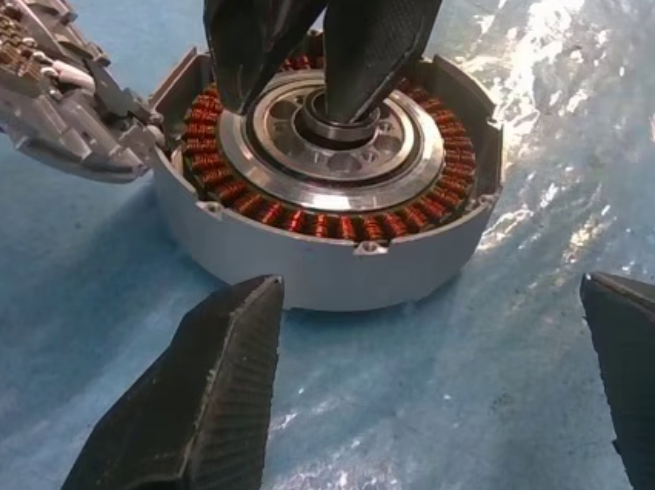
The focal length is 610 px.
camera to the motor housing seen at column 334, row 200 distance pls 0.144 m
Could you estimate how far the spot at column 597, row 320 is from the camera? 0.099 m
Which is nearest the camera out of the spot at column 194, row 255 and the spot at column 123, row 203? The spot at column 194, row 255
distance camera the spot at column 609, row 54 0.271 m
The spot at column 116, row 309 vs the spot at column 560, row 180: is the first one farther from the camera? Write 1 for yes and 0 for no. 0
